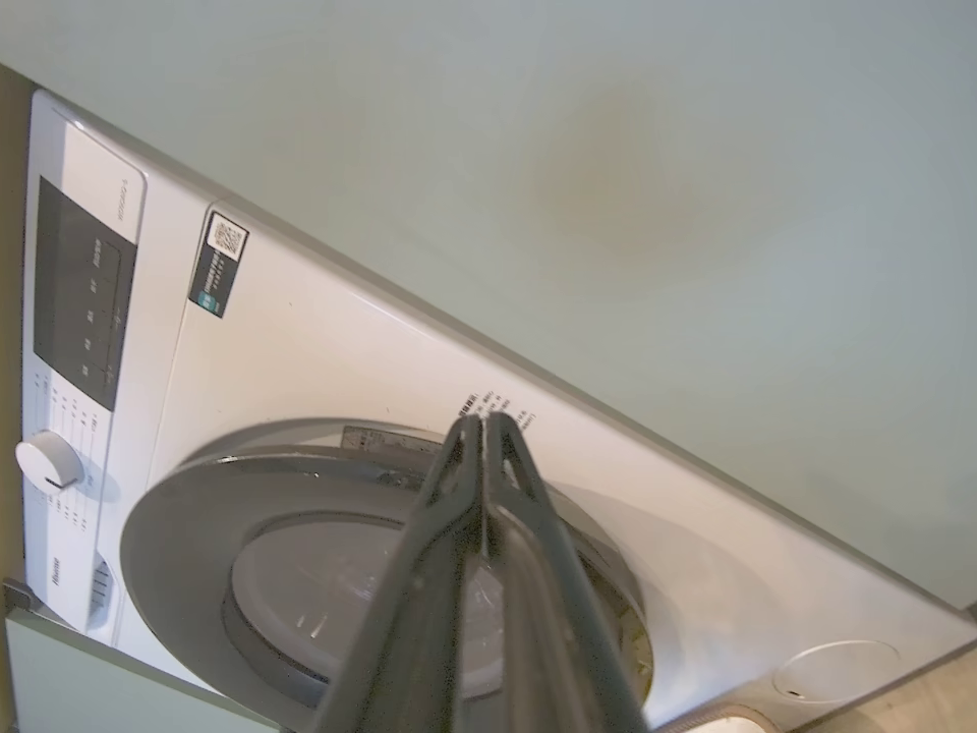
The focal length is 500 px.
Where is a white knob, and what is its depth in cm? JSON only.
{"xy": [47, 463], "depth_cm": 39.9}
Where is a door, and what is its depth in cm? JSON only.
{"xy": [184, 528], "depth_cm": 40.5}
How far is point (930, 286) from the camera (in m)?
0.262
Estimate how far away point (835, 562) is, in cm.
37.0
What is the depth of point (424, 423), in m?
0.340
